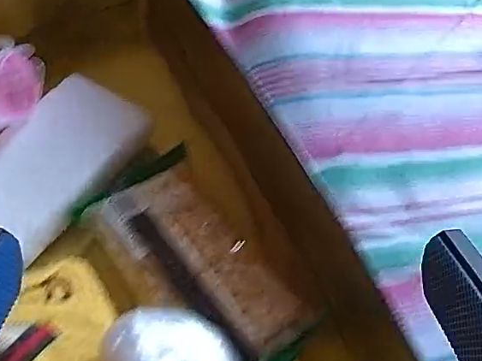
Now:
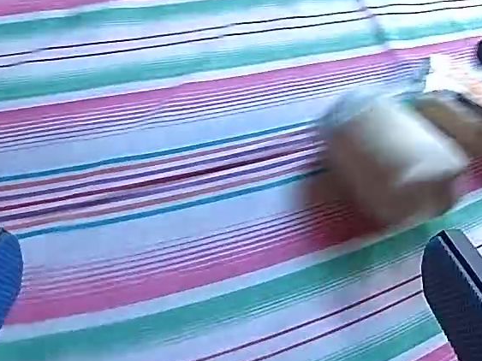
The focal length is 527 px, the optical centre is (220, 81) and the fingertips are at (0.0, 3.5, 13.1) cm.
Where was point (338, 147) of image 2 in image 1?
out of view
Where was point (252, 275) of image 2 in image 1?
out of view
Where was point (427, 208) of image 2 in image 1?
out of view
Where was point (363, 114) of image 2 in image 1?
out of view
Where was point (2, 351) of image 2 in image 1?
[374, 172]
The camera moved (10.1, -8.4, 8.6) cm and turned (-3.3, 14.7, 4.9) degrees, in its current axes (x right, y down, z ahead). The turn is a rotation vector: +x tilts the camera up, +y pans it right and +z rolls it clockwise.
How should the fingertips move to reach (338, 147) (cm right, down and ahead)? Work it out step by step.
In image 1: out of view, so can't triangulate
Estimated depth ≈ 26.7 cm
Right of the camera = (x - centre x) × depth / focal length = (338 - 220) × 26.7 / 527 = 6.0 cm
Down from the camera = (y - centre y) × depth / focal length = (147 - 81) × 26.7 / 527 = 3.3 cm
From the fingertips = (right, down, depth) - fingertips = (6.0, 3.3, 26.7) - (0.0, 3.5, 13.1) = (6.0, -0.2, 13.6) cm
Is that point where the fingertips would close? no
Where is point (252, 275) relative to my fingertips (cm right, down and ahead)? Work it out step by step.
In image 1: out of view, so can't triangulate
Estimated depth ≈ 23.0 cm
Right of the camera ≈ 1.5 cm
Down from the camera ≈ 8.9 cm
From the fingertips = (right, down, depth) - fingertips = (1.5, 8.9, 23.0) - (0.0, 3.5, 13.1) = (1.5, 5.4, 9.9) cm
Is that point where the fingertips would close? no
